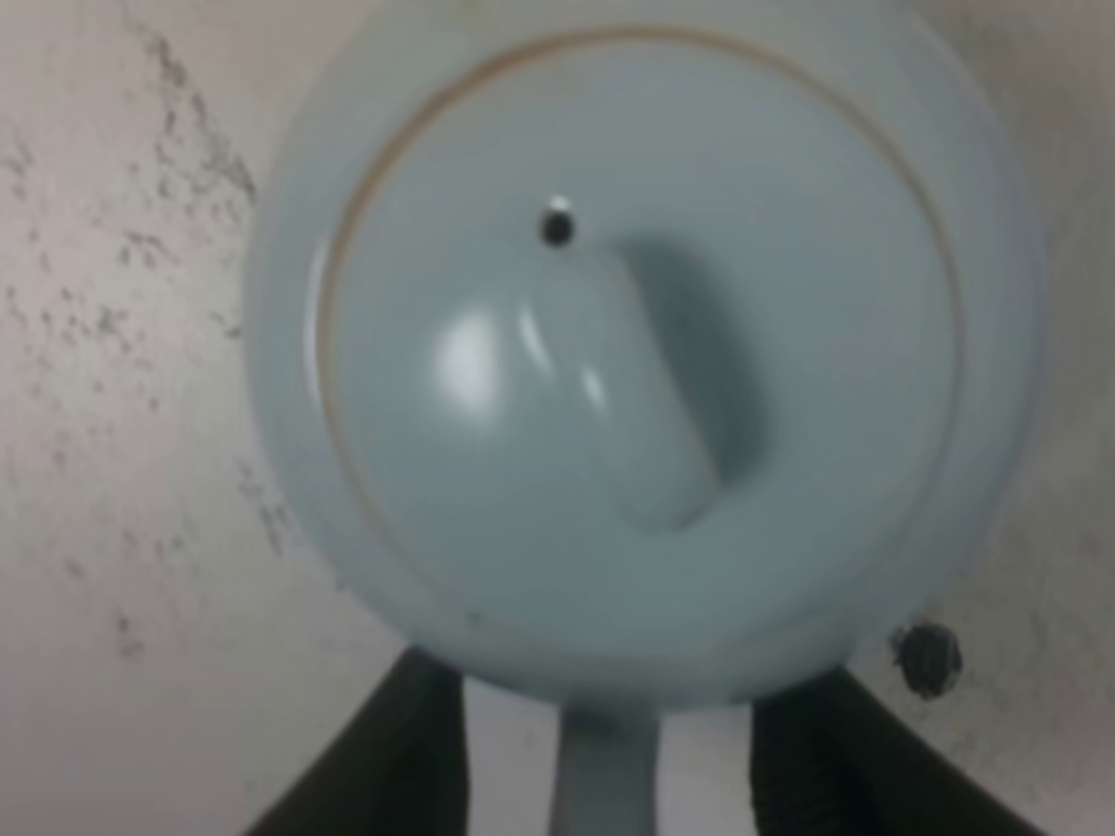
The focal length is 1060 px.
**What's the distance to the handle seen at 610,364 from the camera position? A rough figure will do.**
That's 3 in.

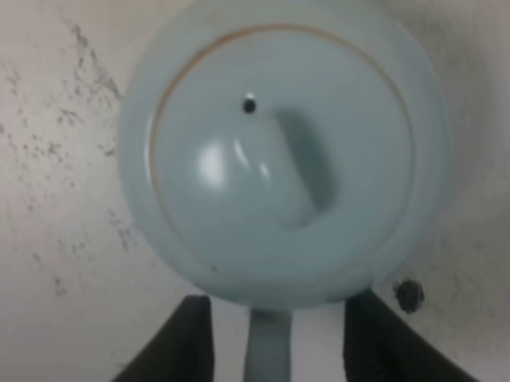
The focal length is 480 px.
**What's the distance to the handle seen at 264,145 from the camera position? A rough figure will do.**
That's 3 in.

